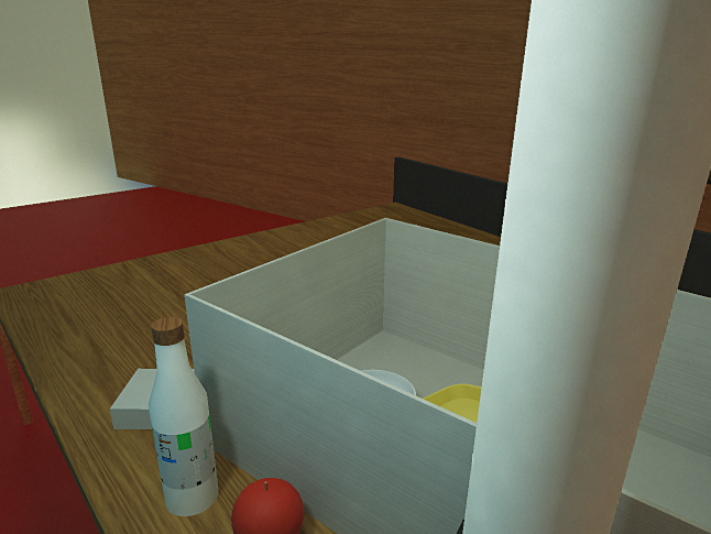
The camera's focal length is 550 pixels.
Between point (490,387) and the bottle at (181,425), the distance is 41.1 centimetres.
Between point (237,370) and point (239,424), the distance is 7.9 centimetres.
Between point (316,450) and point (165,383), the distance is 17.1 centimetres.
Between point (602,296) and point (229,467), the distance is 59.8 centimetres.
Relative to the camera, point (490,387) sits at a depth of 26.9 centimetres.
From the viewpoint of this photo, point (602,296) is 21.4 centimetres away.
